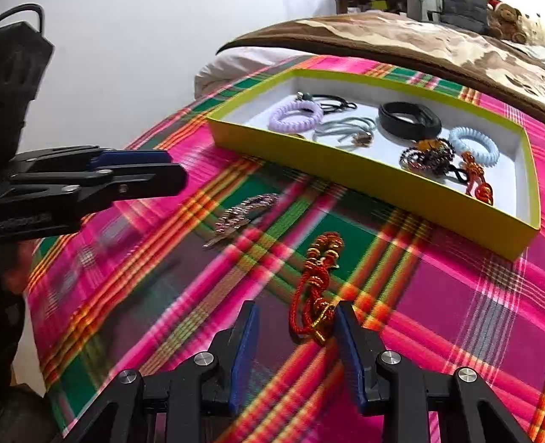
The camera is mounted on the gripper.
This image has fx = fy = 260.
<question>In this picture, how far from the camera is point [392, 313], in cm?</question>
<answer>11.6</answer>
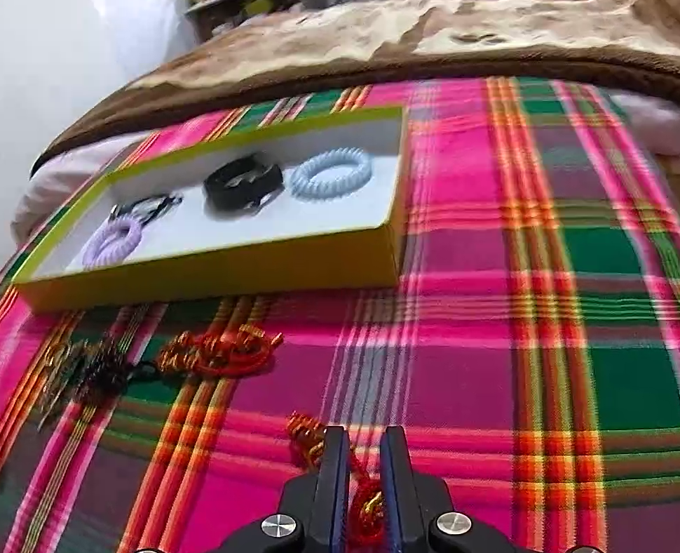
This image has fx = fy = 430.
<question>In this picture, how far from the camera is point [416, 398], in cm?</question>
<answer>15.1</answer>
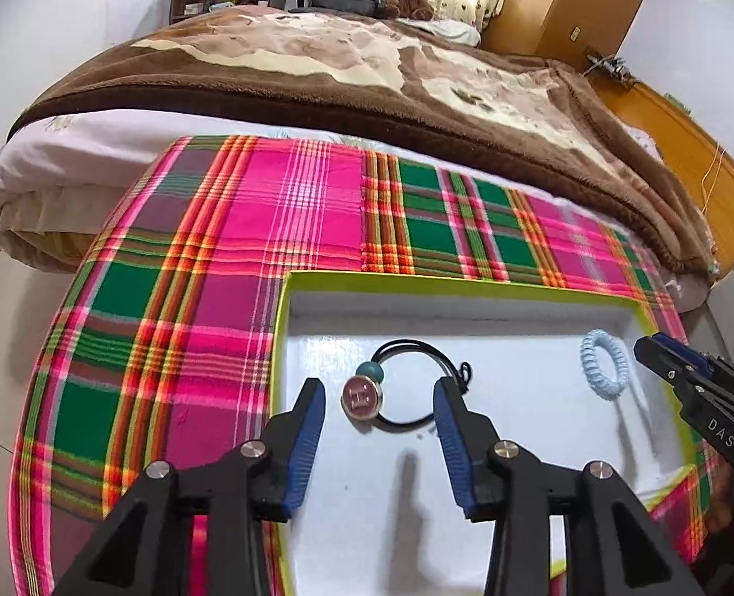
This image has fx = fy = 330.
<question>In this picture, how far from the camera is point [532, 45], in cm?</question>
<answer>124.2</answer>
